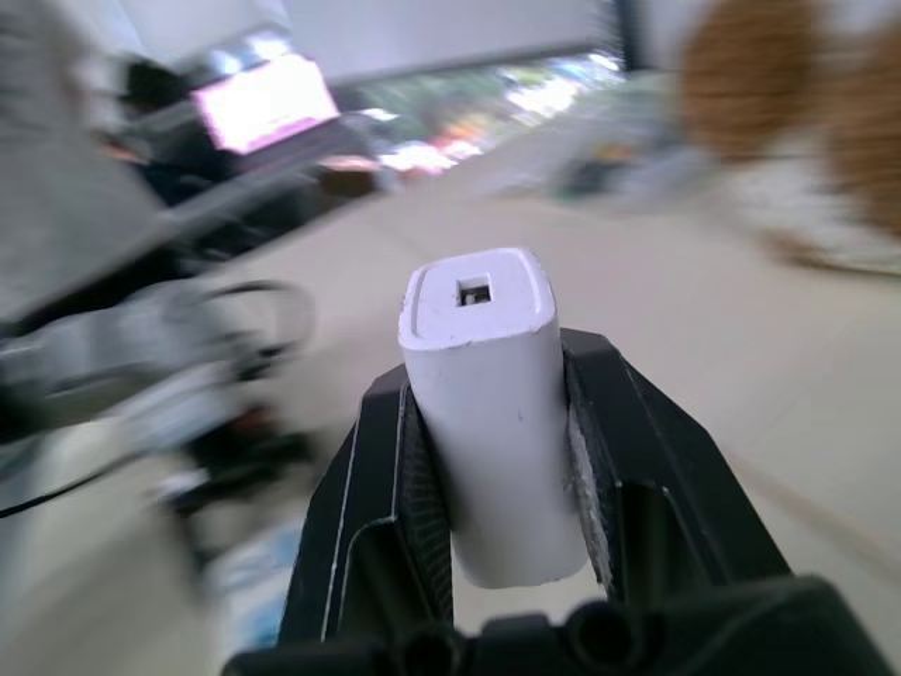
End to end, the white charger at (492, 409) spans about 2.1in.
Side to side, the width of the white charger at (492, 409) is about 0.8in.
